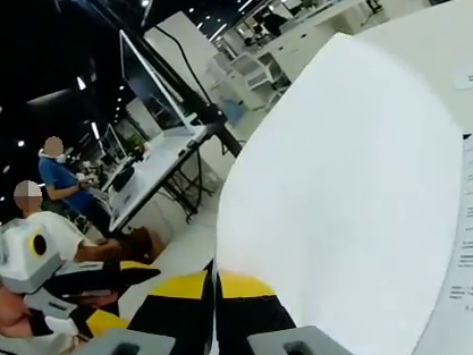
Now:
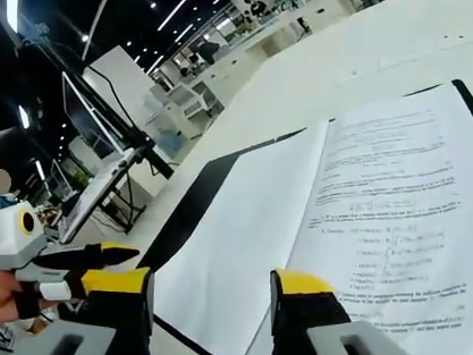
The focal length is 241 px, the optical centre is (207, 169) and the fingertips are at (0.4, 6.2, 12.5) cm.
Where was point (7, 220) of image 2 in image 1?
[16, 245]
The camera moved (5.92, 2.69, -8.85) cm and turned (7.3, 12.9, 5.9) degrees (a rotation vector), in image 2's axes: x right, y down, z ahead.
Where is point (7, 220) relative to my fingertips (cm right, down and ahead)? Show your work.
In image 1: (16, 245)
Lens distortion: large, but it has little effect on this depth
Corrected for the turn = (16, 245) rotated by (-7.3, -12.9, -5.9) degrees = (-98, 335)
Shift in y = 335 - 220 = 115 px
Pixels from centre = 335 - 169 = 166 px
Depth = (focal length * move down - pixels from centre * move ahead) / shift = (241 * 2.69 - 166 * (-8.85)) / 115 = (648.29 - (-1469.1)) / 115 = 2117.39 / 115 = 18.4 cm
Right of the camera ≈ -21.2 cm
Down from the camera ≈ 5.4 cm
From the fingertips = (right, down, depth) - fingertips = (-21.2, 5.4, 18.4) - (0.4, 6.2, 12.5) = (-21.6, -0.8, 5.9) cm
Between the fingers? no
